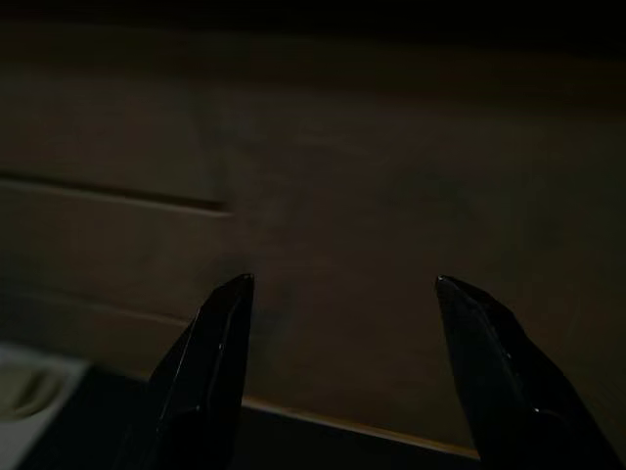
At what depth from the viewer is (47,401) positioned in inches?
32.04

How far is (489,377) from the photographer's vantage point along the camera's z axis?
0.080m

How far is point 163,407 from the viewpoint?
6.6 cm

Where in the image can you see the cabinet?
[392, 196]

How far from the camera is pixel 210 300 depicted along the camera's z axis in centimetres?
9.1

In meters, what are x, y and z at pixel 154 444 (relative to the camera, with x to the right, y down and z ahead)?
(-0.024, 0.033, 0.061)

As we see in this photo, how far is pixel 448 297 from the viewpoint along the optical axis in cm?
10.3

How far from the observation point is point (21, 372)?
838mm

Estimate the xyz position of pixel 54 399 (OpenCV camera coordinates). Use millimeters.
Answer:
(-533, 355, 815)

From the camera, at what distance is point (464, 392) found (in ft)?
0.303

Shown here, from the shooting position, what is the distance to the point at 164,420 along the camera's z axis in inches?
2.49
